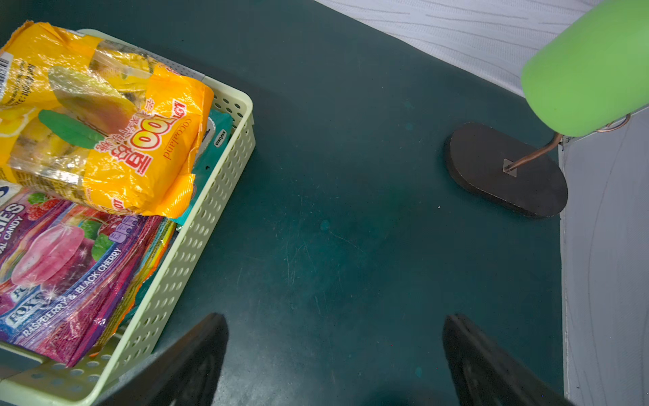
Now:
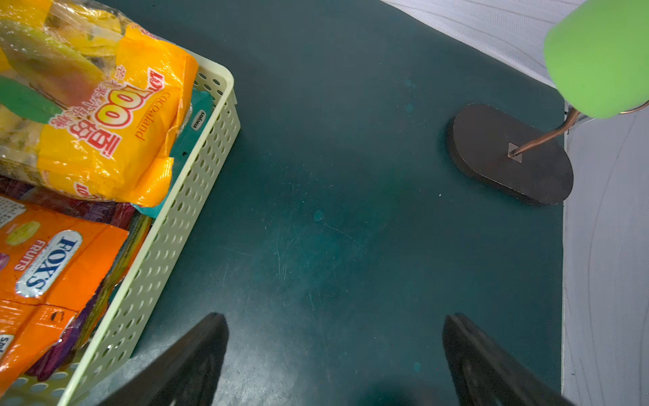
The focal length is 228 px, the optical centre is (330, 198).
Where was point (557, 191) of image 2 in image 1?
[552, 204]
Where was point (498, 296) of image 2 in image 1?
[497, 304]
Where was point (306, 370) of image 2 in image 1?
[312, 371]
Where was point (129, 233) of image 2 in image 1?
[156, 237]
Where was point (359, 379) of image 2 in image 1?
[363, 382]
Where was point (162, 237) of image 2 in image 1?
[186, 241]
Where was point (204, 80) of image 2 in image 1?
[227, 104]
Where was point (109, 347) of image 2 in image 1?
[138, 338]
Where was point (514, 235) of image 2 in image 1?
[512, 246]
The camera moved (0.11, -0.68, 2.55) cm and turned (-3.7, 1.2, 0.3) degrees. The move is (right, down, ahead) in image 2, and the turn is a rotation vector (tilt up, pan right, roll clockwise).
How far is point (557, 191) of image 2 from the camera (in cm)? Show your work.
Same point in image 1: (552, 204)
Lens distortion: small
Without the rotation = (552, 204) rotated by (3.7, -1.2, -0.3) degrees = (543, 188)
Disparity in x = 543 - 557 = -14 px
Pixels from centre = 543 - 330 = 213 px
Depth = (focal length * move right - pixels from centre * move ahead) / disparity = (228 * 0.11 - 213 * 2.55) / (-14) = (25.08 - 543.15) / (-14) = -518.07 / (-14) = 37.0 cm
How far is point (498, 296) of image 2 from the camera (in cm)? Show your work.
Same point in image 1: (497, 304)
Lens distortion: small, but non-square pixels can throw off triangulation
Depth by eye: about 33.0 cm
